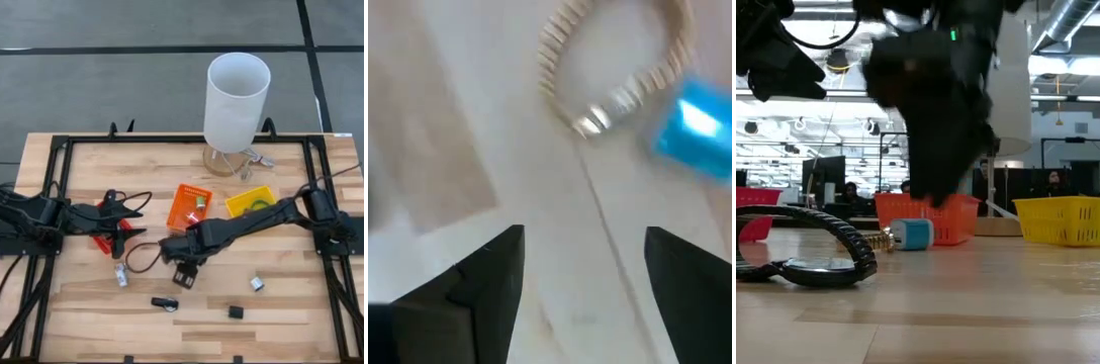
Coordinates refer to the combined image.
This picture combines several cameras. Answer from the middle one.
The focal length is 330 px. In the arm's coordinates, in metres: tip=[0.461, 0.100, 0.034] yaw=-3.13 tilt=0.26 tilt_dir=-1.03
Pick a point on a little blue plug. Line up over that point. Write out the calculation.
Little blue plug: at (714, 120)
Going straight down, the gripper lands at: (590, 212)
Error right in the picture ~ 0.043 m
Error up in the picture ~ 0.039 m
Picture right, in the arm's axes = (cos(yaw), sin(yaw)) = (cos(-3.13), sin(-3.13)) = (-1.000, -0.012)
Picture up, in the arm's axes = (-sin(yaw), cos(yaw)) = (0.012, -1.000)
Move = error right * picture right + error up * picture up = 0.043 * (-1.000, -0.012) + 0.039 * (0.012, -1.000) = (-0.043, -0.040) m
Target = tip + move = (0.461, 0.100) + (-0.043, -0.040) = (0.418, 0.060) m
Length of the move = sqrt((-0.043)**2 + (-0.040)**2) = 0.059 m
Already lined up (within 0.02 m)? 0.059 >= 0.02, so no
